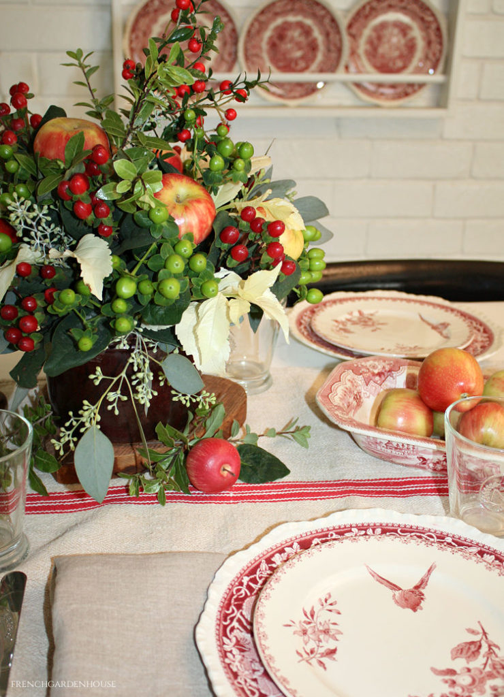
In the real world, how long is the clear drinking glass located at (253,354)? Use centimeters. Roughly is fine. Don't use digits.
ten centimetres

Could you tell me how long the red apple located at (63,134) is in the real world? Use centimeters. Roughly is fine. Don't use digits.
seven centimetres

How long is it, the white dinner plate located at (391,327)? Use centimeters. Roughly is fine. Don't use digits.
twenty-two centimetres

